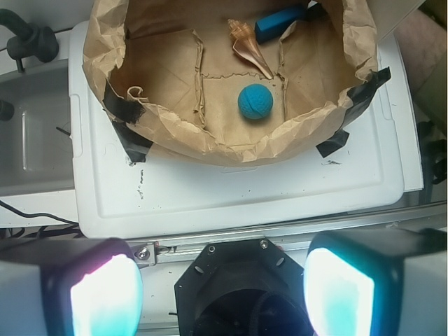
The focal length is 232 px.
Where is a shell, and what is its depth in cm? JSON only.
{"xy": [246, 46], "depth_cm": 27.6}
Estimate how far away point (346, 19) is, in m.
0.19
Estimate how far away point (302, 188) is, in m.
0.27
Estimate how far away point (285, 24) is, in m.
0.27
